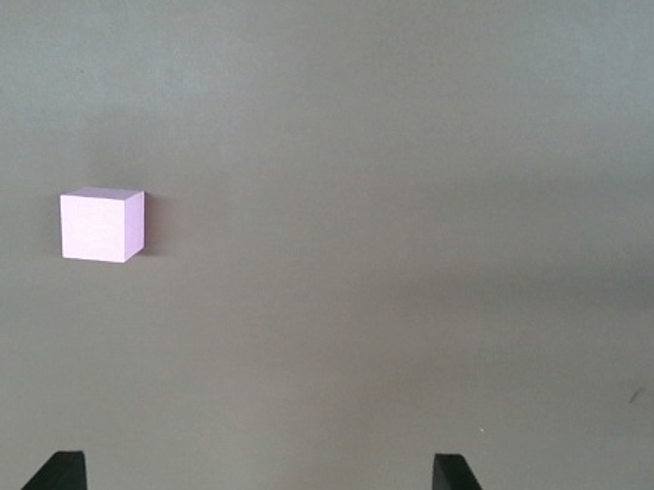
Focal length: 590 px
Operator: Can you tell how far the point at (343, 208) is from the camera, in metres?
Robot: 0.589 metres
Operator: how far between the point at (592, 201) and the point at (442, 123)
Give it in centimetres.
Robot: 16.5 centimetres
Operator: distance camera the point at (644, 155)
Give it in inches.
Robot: 22.6 inches
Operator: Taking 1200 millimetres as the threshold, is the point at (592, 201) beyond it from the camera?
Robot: No
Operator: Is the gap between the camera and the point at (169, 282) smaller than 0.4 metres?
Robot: No
